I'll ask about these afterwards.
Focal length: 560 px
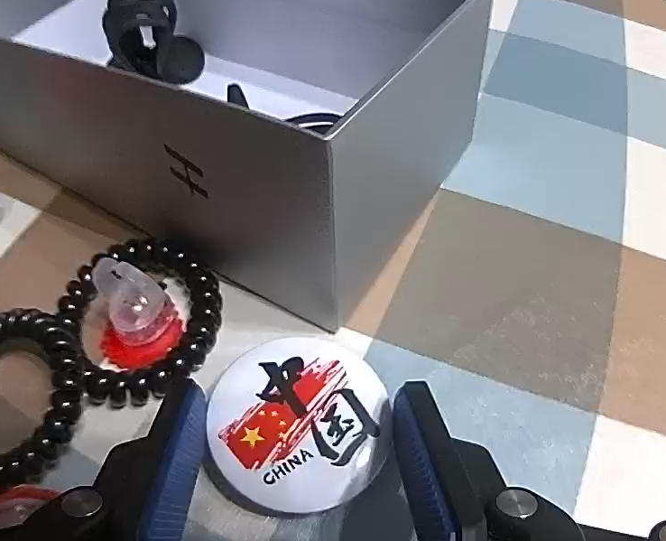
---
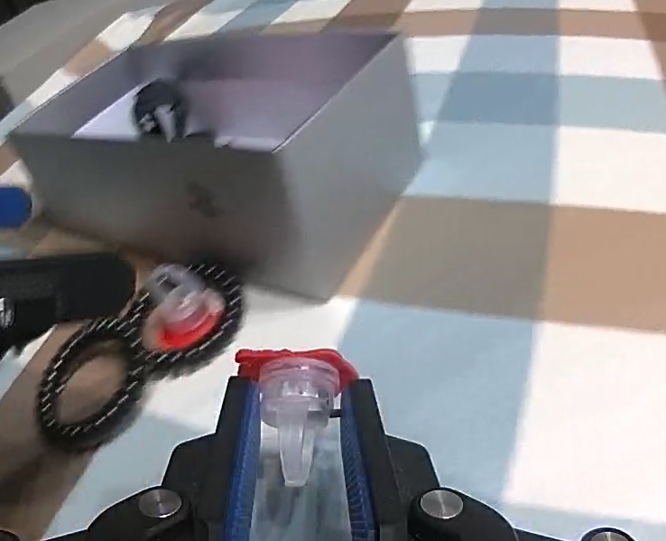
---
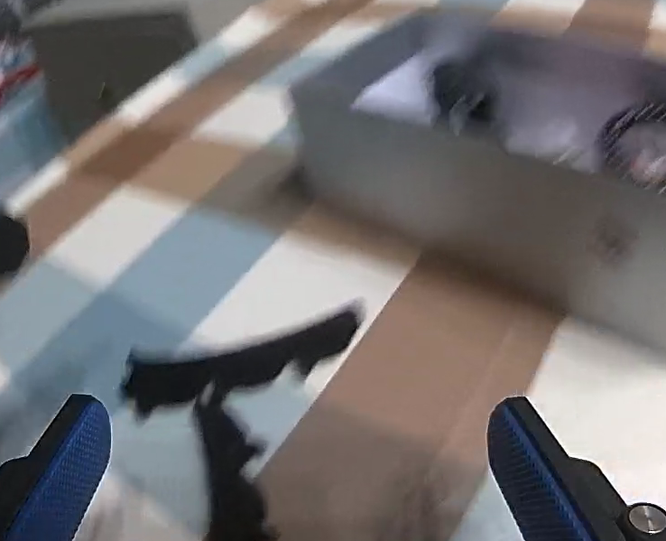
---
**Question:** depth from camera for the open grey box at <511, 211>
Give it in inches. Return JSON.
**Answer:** {"result_in": 6.9}

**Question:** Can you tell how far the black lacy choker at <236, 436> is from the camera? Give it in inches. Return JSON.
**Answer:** {"result_in": 6.9}

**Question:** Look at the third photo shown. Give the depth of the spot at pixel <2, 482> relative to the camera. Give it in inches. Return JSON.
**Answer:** {"result_in": 3.0}

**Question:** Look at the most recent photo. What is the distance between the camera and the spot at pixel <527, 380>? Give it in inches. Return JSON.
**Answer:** {"result_in": 6.8}

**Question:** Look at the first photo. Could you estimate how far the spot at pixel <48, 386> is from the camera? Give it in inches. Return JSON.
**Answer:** {"result_in": 5.5}

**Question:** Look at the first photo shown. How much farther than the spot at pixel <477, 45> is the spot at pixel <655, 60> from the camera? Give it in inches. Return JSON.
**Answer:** {"result_in": 3.3}

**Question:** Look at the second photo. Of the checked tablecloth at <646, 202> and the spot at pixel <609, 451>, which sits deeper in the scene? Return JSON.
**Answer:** {"result": "checked tablecloth at <646, 202>"}

